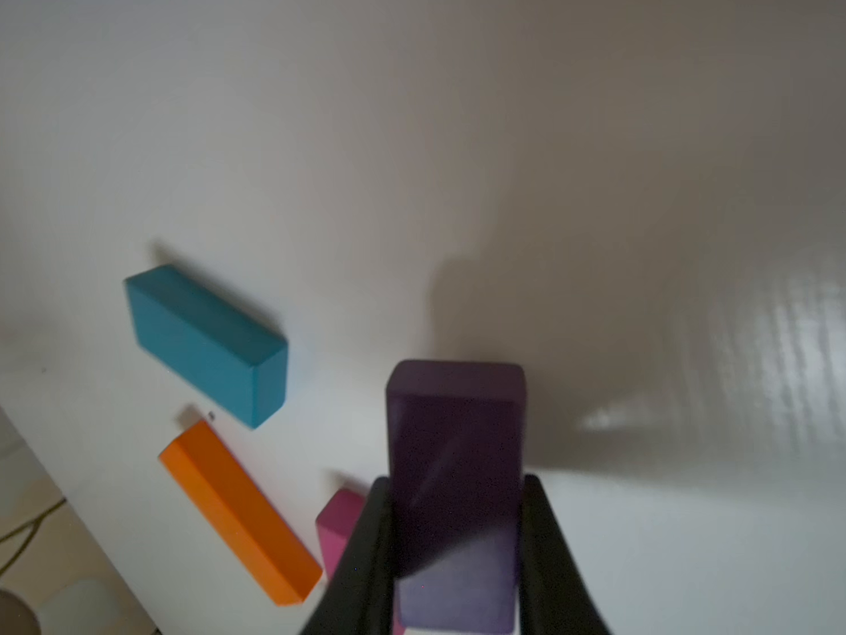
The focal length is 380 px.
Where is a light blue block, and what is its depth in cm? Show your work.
Position in the image: (221, 350)
Edge pixels: (126, 279), (284, 396)
Span in pixels = √((284 − 126)² + (396 − 279)²) = 197 px
Actual span ≈ 6.5 cm
Distance from the camera = focal length × actual span ÷ span in pixels = 380 × 6.5 ÷ 197 = 12.5 cm
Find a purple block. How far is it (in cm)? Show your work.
Position in the image: (456, 405)
Edge pixels: (392, 493), (520, 499)
Span in pixels = √((520 − 392)² + (499 − 493)²) = 128 px
Actual span ≈ 2.9 cm
Distance from the camera = focal length × actual span ÷ span in pixels = 380 × 2.9 ÷ 128 = 8.6 cm
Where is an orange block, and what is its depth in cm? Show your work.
Position in the image: (205, 469)
Edge pixels: (179, 436), (306, 596)
Span in pixels = √((306 − 179)² + (596 − 436)²) = 204 px
Actual span ≈ 8.8 cm
Distance from the camera = focal length × actual span ÷ span in pixels = 380 × 8.8 ÷ 204 = 16.4 cm
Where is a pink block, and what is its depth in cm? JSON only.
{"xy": [338, 517], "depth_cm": 13.8}
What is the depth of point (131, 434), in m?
0.216
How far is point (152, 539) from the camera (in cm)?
26.3
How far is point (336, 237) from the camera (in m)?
0.106
